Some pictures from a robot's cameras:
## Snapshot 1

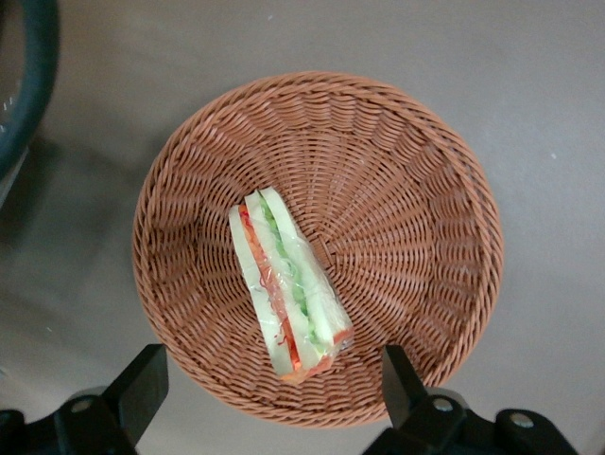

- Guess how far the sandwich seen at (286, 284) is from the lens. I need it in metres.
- ~0.252 meters
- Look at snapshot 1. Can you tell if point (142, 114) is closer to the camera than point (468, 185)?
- No
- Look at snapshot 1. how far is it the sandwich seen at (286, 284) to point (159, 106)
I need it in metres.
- ~0.203 meters
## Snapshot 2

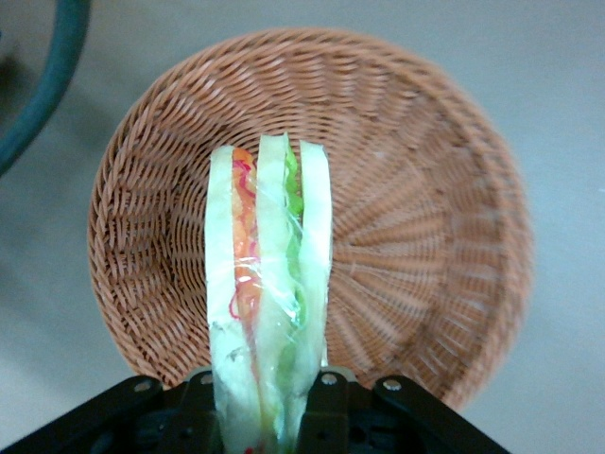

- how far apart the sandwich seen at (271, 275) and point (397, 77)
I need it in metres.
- ~0.152 meters
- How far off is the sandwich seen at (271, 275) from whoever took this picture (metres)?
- ~0.129 meters
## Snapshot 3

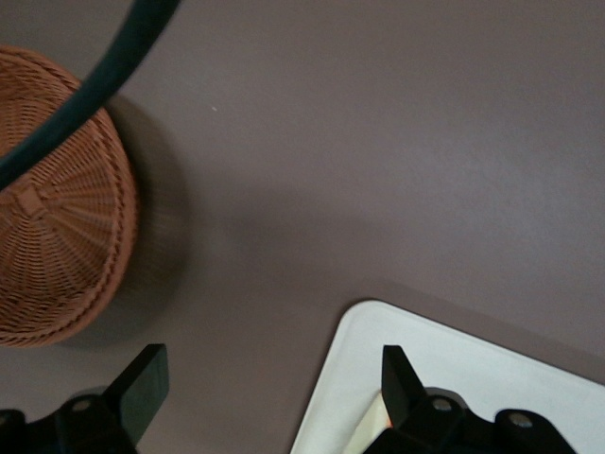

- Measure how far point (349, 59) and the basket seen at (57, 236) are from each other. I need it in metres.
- ~0.352 meters
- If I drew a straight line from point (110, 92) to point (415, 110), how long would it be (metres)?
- ~0.247 meters
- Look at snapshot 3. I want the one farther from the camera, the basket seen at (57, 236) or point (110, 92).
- The basket seen at (57, 236)
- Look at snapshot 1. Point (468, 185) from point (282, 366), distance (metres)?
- ~0.180 meters
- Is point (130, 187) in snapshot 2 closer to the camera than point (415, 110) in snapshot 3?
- Yes
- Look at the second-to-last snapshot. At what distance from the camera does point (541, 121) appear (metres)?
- ~0.257 meters
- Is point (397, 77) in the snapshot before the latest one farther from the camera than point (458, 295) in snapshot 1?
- No
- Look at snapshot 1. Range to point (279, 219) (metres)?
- ~0.286 meters
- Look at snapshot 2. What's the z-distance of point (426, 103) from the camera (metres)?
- ~0.220 meters
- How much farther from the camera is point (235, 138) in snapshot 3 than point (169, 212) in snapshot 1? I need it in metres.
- 0.054 meters
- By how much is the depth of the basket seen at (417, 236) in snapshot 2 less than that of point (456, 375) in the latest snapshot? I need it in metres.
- 0.083 meters
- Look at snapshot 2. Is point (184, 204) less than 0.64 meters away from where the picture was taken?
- Yes
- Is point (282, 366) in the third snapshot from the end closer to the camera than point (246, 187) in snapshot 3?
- Yes
